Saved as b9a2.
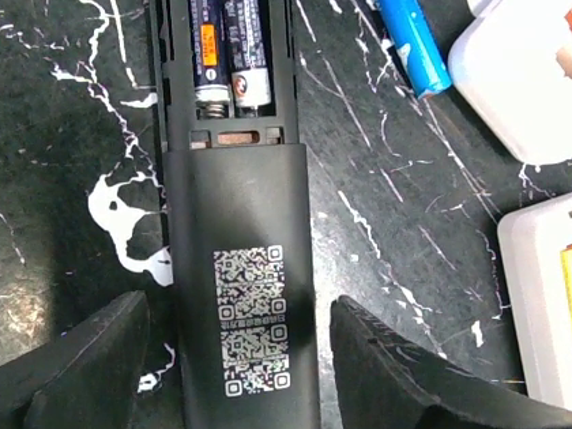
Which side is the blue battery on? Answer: right
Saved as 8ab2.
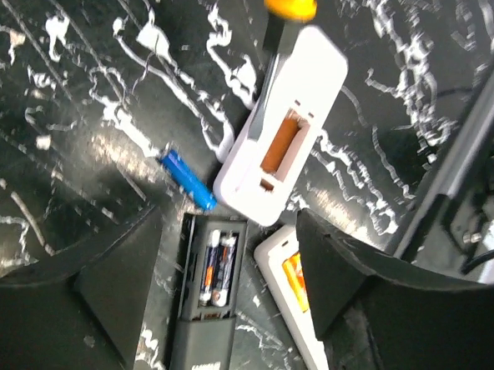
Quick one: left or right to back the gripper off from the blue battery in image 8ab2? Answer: right
